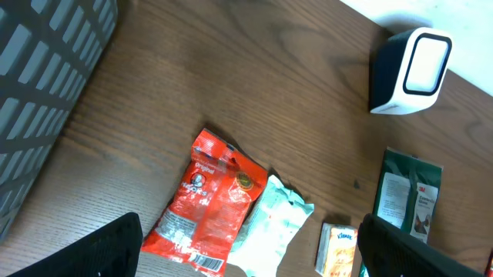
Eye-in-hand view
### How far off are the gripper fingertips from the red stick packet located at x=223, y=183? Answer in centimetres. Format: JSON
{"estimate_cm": 21.6}

